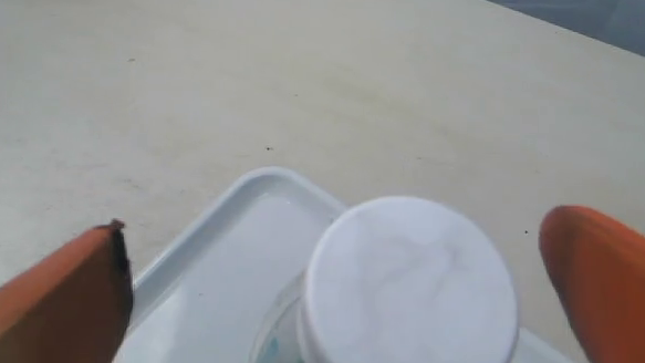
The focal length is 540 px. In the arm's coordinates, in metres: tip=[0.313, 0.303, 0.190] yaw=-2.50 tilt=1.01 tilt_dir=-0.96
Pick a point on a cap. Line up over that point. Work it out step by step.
Cap: pixel (408, 293)
Going straight down, the gripper lands at: (348, 264)
Gap right in the picture ~ 0.008 m
Gap up in the picture ~ -0.014 m
Picture right, in the arm's axes = (cos(yaw), sin(yaw)) = (cos(-2.50), sin(-2.50)) = (-0.801, -0.598)
Picture up, in the arm's axes = (-sin(yaw), cos(yaw)) = (0.598, -0.801)
Move = gap right * picture right + gap up * picture up = 0.008 * (-0.801, -0.598) + (-0.014) * (0.598, -0.801) = (-0.015, 0.006) m
Target = tip + move = (0.313, 0.303) + (-0.015, 0.006) = (0.298, 0.309) m
Length of the move = sqrt((-0.015)**2 + 0.006**2) = 0.016 m
Already lined up (within 0.02 m)? 0.016 < 0.02, so yes
